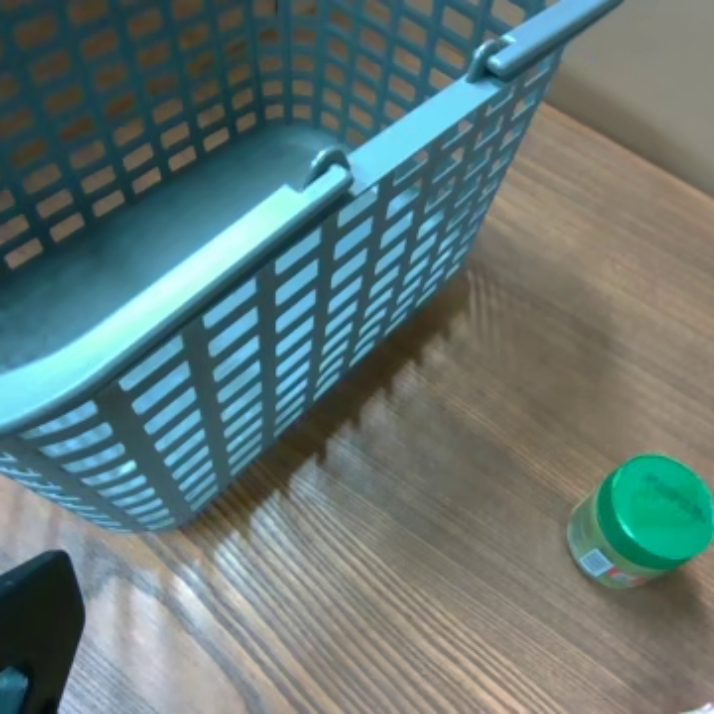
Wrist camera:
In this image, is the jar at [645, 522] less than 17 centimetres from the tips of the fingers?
Nope
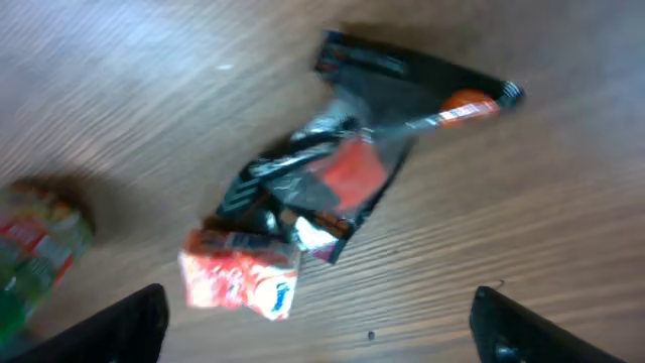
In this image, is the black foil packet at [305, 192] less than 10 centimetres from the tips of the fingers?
Yep
